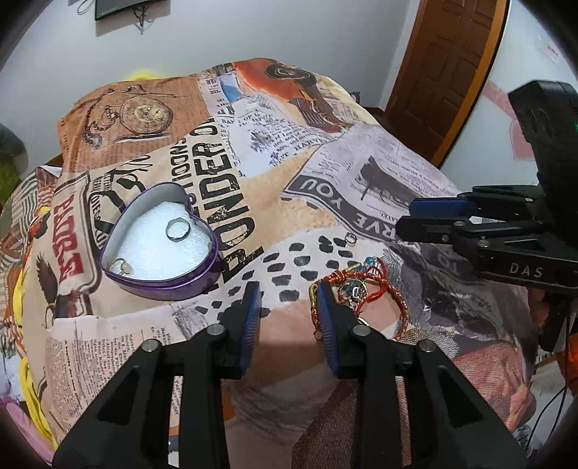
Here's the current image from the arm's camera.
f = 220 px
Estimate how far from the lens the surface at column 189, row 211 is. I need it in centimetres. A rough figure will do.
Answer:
about 17 cm
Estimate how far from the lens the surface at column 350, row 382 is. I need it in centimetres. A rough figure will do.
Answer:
about 9 cm
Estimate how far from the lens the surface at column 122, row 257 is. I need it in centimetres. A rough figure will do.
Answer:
about 15 cm
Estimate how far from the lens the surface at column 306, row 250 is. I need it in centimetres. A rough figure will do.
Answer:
about 15 cm
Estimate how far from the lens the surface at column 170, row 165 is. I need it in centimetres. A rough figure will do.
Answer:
about 23 cm
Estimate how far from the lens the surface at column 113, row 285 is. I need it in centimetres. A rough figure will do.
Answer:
about 15 cm
